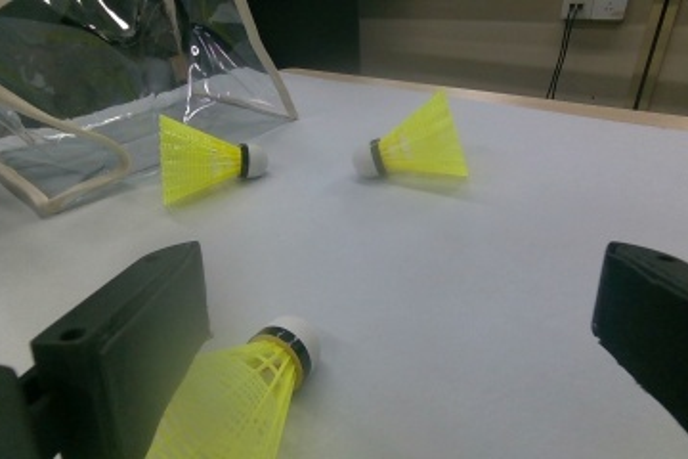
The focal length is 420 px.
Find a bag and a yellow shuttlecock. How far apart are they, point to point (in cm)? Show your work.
Bag: at (157, 65), depth ≈ 35.5 cm
Yellow shuttlecock: at (201, 159), depth ≈ 30.1 cm
Gap across the image ≈ 10.8 cm
Depth gap = 35.5 − 30.1 = 5.4 cm
Straight-line distance = √(gap across the image² + depth gap²) = √(10.8² + 5.4²) = 12.1 cm
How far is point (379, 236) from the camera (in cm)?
25.3
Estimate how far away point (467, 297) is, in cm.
20.3
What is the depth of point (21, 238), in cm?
28.3
